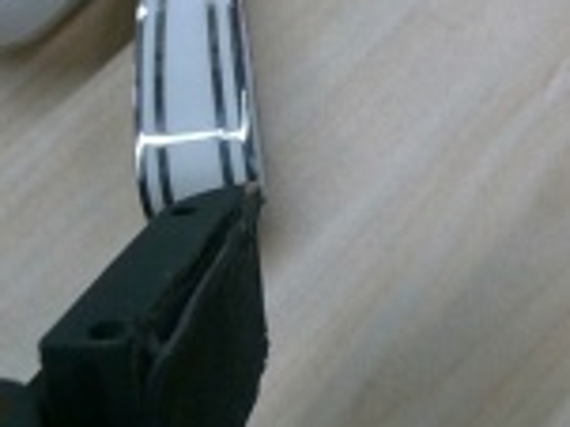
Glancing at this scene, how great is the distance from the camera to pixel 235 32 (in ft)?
0.45

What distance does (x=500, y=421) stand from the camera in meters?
0.13

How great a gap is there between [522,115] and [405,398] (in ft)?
0.18

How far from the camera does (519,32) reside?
0.15 m

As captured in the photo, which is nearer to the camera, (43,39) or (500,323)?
(500,323)

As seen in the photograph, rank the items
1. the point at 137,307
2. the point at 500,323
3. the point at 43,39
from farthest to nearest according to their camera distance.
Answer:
the point at 43,39, the point at 500,323, the point at 137,307

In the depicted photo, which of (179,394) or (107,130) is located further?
(107,130)

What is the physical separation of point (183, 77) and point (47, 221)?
0.121ft

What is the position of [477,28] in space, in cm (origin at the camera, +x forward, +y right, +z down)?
(15.3, 3.7, -3.6)

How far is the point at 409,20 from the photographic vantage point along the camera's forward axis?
15.5cm

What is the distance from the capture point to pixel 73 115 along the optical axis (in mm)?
154

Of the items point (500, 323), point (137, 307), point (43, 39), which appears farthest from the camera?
point (43, 39)

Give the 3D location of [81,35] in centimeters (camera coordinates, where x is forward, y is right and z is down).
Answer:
(15.9, -3.6, -3.3)

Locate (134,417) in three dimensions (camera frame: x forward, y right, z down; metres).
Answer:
(0.070, -0.012, 0.016)

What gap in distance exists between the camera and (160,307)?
75 mm

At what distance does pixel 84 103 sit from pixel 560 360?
95 millimetres

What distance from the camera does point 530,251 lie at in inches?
5.43

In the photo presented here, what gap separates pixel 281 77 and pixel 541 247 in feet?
0.19

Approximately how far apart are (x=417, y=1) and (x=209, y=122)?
5.4cm

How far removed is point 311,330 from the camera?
0.14 metres

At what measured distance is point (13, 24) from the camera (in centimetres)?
14.2
